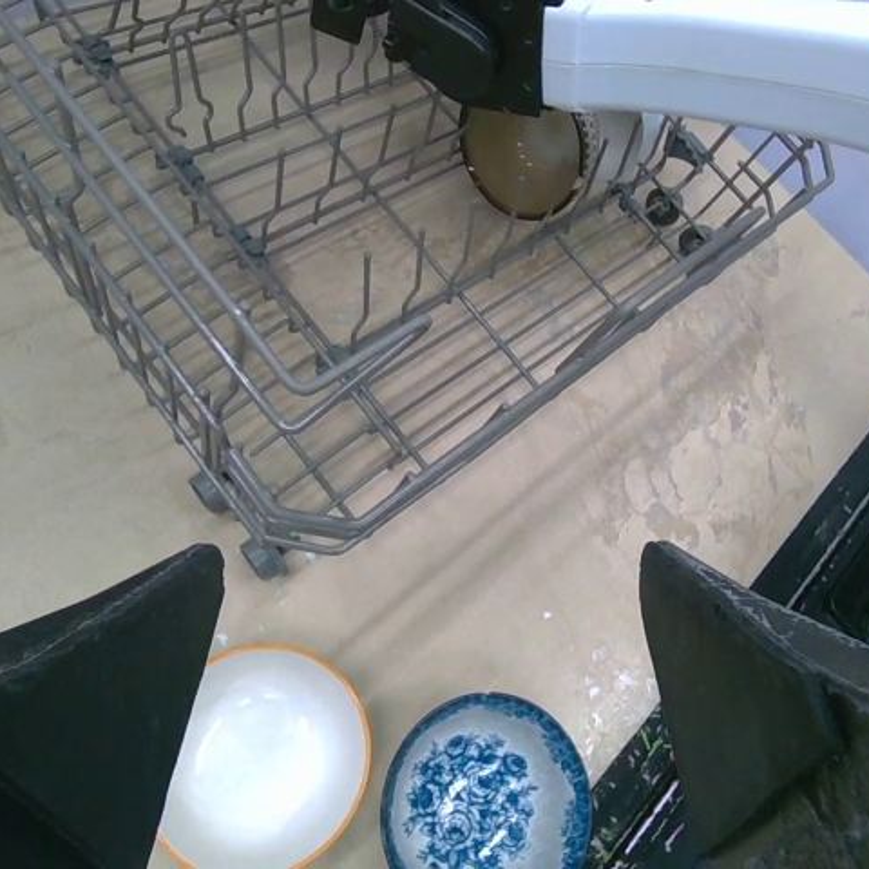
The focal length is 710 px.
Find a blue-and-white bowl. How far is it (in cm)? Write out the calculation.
Position in the image: (486, 788)
Edges: (386, 781), (587, 781)
Size in the image = 587 − 386 = 201 px
True size ≈ 11.4 cm
Distance from the camera = focal length × true size ÷ size in the image = 710 × 11.4 ÷ 201 = 40.3 cm
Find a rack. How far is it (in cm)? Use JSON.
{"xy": [261, 216], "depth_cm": 51.9}
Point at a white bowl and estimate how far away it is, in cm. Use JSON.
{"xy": [268, 783], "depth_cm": 38.7}
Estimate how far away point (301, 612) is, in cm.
43.8
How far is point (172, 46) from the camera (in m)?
0.534
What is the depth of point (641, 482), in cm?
54.9
